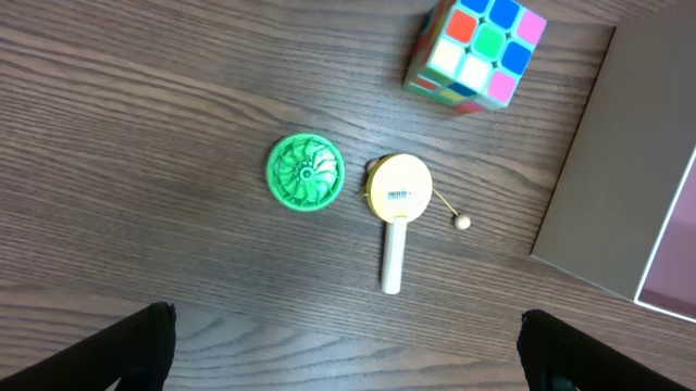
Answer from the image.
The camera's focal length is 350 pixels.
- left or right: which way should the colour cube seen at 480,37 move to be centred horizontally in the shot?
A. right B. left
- B
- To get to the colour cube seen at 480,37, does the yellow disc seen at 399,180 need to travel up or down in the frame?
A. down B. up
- B
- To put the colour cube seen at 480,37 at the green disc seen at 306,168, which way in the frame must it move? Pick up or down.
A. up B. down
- B
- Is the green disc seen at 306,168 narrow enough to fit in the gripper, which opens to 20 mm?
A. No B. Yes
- A
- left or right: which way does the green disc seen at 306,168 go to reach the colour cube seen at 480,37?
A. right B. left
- A
